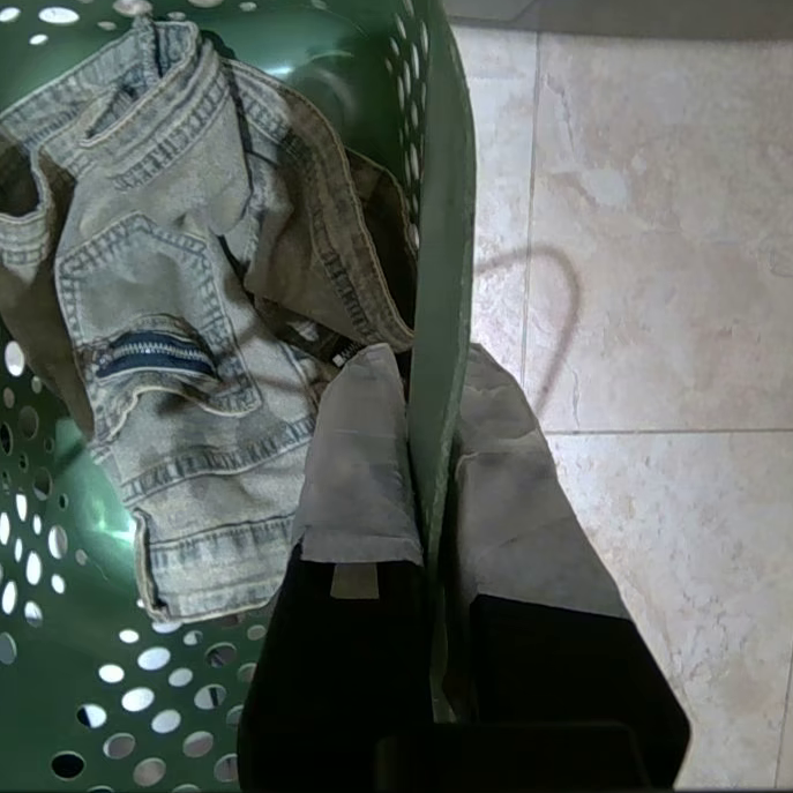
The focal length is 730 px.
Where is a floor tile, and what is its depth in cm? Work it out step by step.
Location: (697, 133)
Edges: (688, 428), (705, 43)
Span in the image = √((705 − 688)² + (428 − 43)²) = 385 px
Actual span ≈ 39.9 cm
Distance from the camera = focal length × actual span / span in the image = 730 × 39.9 / 385 = 75.7 cm
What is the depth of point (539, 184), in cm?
74.3
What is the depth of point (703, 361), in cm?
79.5
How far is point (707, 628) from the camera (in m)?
0.866
